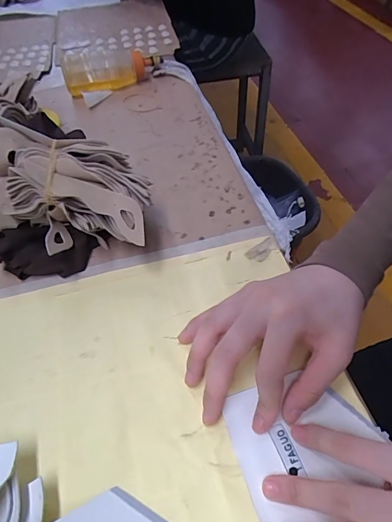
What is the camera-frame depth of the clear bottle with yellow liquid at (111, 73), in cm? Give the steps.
Edge pixels: (63, 77), (161, 58)
Physical size parallel to the image plane ≈ 14.5 cm
Size in the image = √((161 - 63)² + (77 - 58)²) = 100 px
Focal length ≈ 380 px
Distance = focal length · physical size / size in the image = 380 · 14.5 / 100 = 55.1 cm
